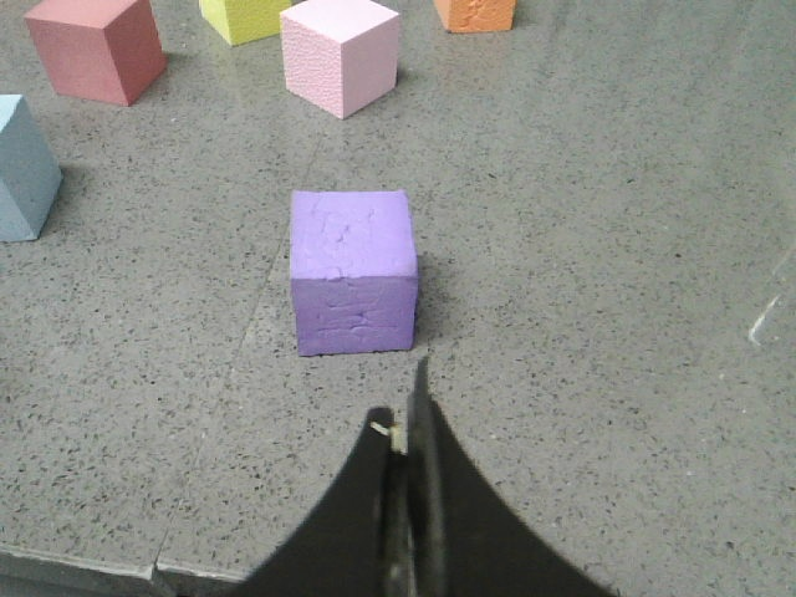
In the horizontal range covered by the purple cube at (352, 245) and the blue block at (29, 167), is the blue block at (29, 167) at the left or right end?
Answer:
left
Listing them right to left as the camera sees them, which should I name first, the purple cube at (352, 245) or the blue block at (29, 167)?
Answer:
the purple cube
